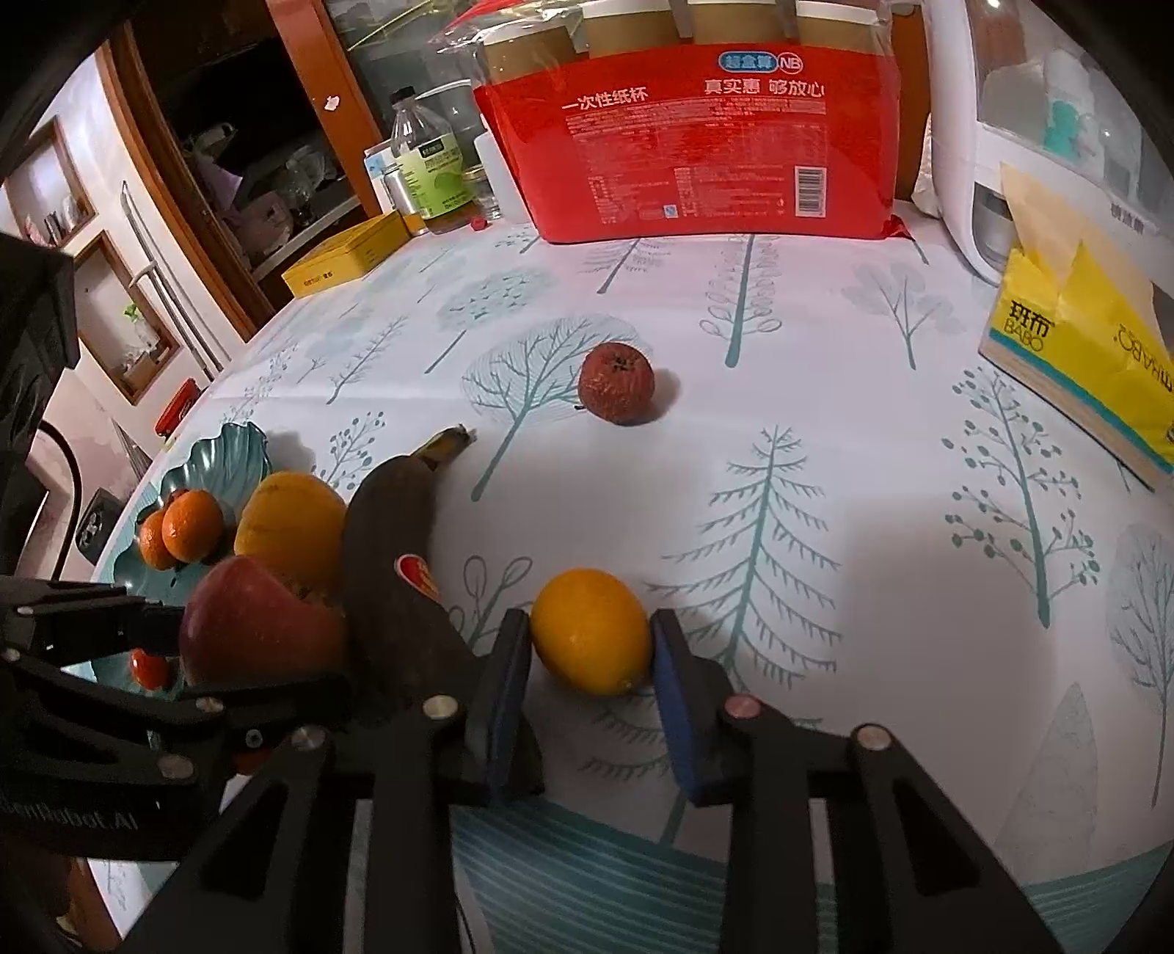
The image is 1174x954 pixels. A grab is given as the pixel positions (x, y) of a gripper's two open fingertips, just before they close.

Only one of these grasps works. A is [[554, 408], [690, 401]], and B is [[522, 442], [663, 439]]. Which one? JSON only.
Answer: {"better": "A", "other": "misses"}

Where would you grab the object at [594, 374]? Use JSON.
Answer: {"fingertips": [[558, 414], [681, 384]]}

